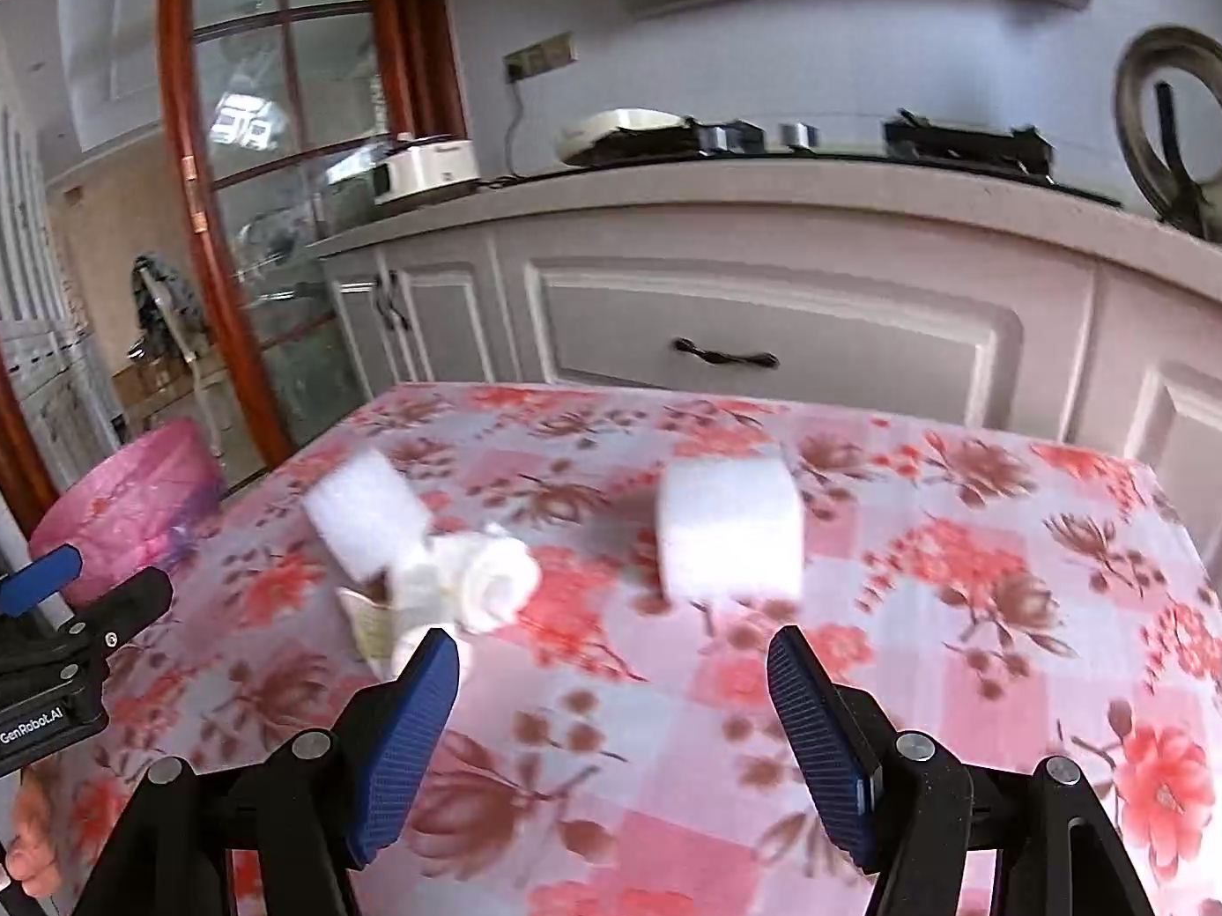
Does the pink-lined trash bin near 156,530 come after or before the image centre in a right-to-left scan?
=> After
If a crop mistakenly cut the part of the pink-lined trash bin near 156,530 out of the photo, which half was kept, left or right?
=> Right
